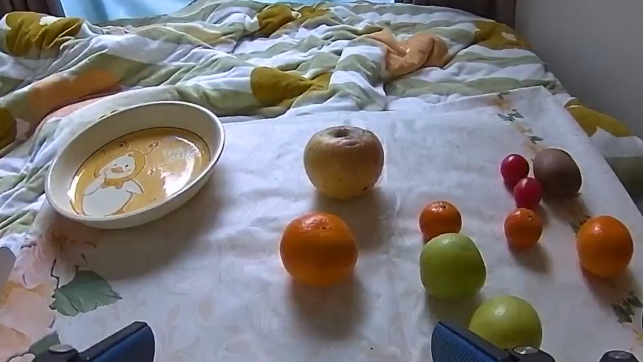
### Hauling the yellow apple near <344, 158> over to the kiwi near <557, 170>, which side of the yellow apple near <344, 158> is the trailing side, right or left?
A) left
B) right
A

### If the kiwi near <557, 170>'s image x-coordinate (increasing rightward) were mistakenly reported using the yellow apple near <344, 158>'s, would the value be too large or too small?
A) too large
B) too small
B

